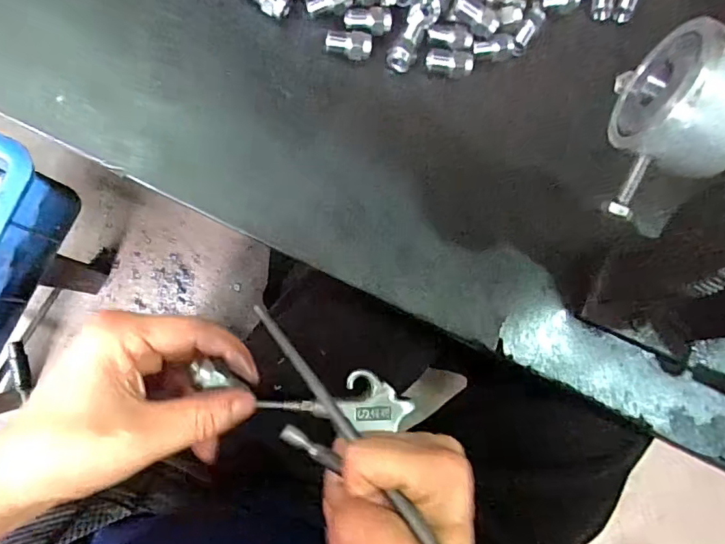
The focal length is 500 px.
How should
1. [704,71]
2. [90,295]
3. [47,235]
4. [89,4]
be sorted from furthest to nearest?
[90,295] → [47,235] → [89,4] → [704,71]

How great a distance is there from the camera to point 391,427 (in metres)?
0.38

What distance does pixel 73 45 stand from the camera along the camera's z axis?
30.2cm

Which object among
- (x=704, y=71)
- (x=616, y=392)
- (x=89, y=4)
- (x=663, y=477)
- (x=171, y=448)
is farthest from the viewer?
(x=663, y=477)

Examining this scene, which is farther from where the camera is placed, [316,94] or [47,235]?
[47,235]

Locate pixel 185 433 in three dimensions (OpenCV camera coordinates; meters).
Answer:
(-0.078, 0.070, 0.214)

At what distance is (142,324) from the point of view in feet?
0.72

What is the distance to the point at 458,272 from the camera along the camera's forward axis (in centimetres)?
33.1

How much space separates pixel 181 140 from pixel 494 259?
8.48 inches

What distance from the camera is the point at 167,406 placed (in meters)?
0.21

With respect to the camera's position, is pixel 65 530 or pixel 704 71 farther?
pixel 65 530

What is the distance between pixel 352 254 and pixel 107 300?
0.66 meters

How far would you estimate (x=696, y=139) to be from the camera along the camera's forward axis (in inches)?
6.82

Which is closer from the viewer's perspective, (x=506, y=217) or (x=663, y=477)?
(x=506, y=217)

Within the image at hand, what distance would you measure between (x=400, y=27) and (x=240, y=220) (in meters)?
0.16

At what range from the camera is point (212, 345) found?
238mm

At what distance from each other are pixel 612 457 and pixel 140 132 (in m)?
0.43

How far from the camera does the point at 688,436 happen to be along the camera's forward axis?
14.20 inches

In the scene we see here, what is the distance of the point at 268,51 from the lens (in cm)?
32.1

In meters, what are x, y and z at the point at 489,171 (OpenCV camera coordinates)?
(0.084, -0.067, 0.339)

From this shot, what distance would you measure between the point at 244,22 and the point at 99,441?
0.858 feet

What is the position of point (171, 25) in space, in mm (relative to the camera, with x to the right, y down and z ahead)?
(-121, -157, 310)

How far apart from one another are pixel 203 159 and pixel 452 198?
0.16 m
